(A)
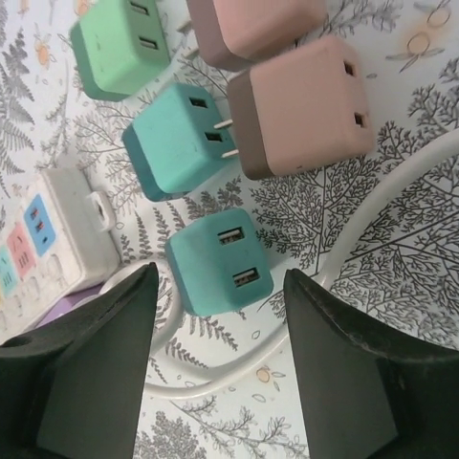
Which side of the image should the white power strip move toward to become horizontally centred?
right

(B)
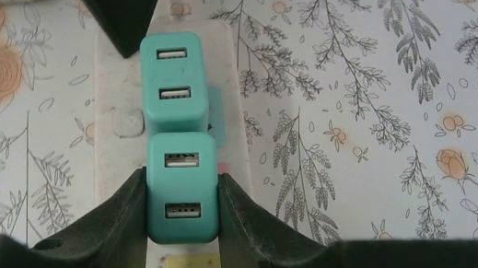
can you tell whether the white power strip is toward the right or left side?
left

